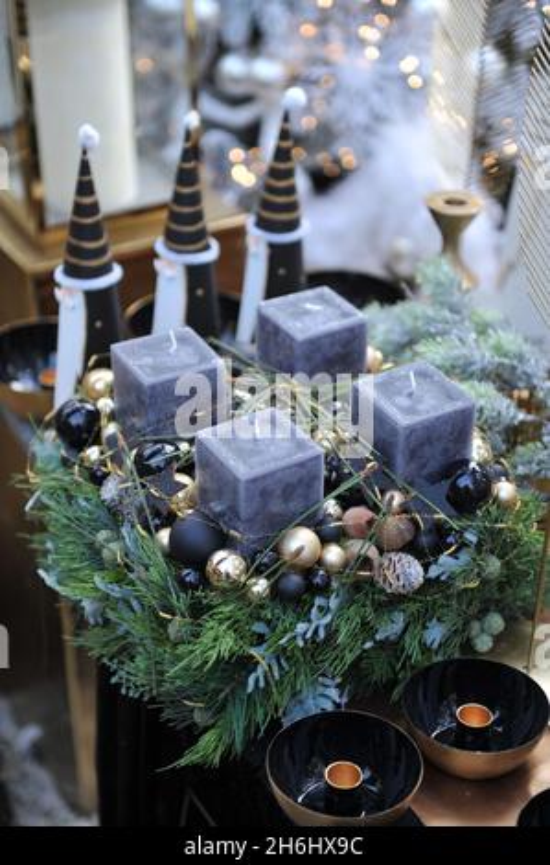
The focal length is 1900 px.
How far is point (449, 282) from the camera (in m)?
1.506
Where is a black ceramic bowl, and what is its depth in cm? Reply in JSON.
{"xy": [348, 748], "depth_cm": 124.1}
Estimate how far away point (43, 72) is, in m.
1.788
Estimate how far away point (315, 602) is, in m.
1.234
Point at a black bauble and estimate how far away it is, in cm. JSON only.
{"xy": [195, 540], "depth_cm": 122.7}
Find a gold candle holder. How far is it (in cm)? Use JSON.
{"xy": [455, 227], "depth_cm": 155.3}
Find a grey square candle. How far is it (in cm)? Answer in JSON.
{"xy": [258, 473], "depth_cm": 121.7}
